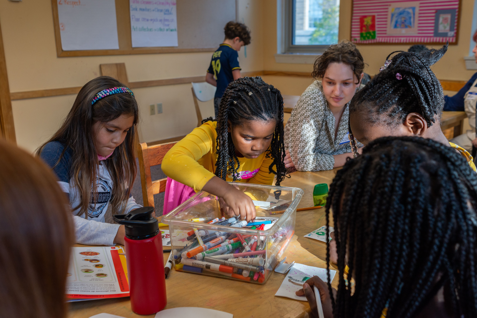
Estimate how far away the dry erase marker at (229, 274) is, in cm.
83.4
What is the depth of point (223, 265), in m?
0.853
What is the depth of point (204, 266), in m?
0.854
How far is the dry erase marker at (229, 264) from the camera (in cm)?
83.6
